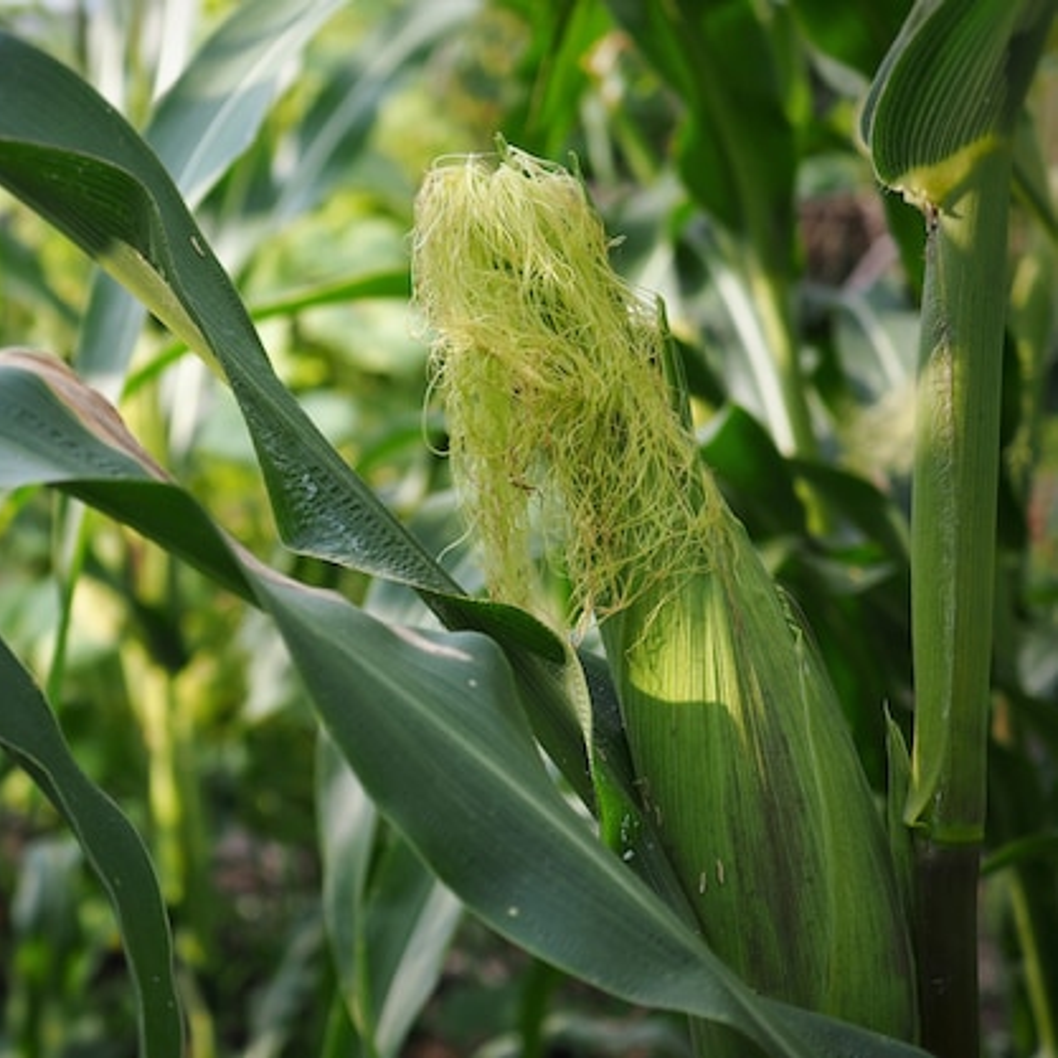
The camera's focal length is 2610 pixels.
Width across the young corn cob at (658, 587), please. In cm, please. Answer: 5.7 centimetres
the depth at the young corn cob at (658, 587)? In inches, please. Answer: 24.7 inches
